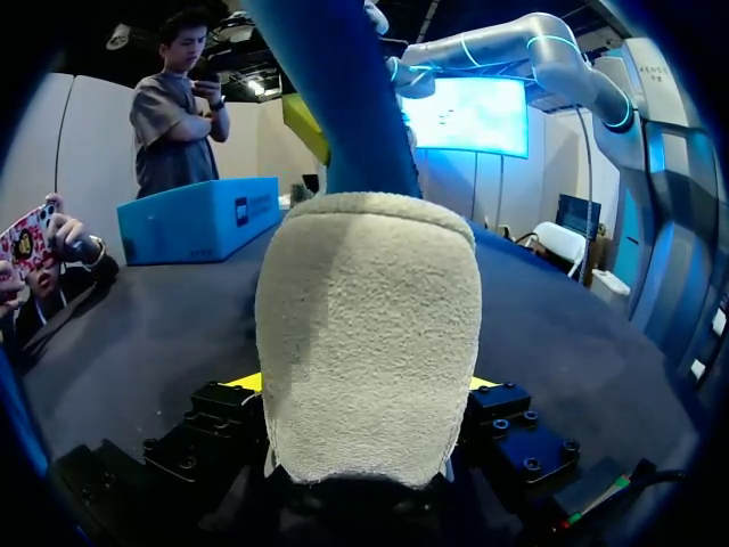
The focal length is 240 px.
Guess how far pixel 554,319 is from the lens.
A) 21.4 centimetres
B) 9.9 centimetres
A
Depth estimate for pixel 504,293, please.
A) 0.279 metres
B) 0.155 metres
A
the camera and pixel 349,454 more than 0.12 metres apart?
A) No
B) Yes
A
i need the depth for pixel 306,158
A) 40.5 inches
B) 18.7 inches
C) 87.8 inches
C
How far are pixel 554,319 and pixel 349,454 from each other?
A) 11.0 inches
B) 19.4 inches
A
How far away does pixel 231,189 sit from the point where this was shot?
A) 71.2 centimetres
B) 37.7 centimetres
B
